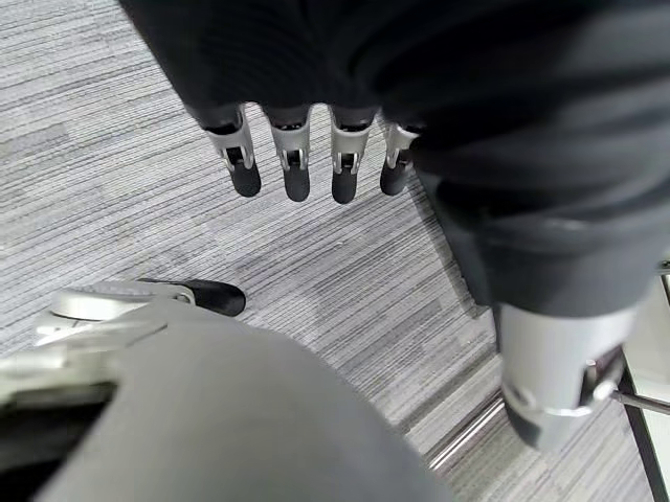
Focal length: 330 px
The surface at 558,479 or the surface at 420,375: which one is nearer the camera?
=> surface at 420,375
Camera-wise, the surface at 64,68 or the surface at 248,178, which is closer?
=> surface at 248,178
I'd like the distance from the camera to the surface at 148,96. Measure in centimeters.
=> 56.5
